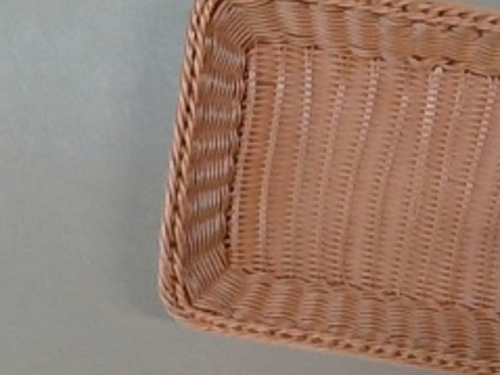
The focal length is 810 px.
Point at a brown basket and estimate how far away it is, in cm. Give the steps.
Pixel: (423, 183)
Endpoints: (394, 359), (454, 6)
Size in the image = √((454 - 394)² + (359 - 6)²) = 358 px
Physical size ≈ 24.5 cm
Distance from the camera = focal length × physical size / size in the image = 810 × 24.5 / 358 = 55.4 cm
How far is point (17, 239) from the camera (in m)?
0.620
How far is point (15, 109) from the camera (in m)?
0.609
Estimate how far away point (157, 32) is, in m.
0.600
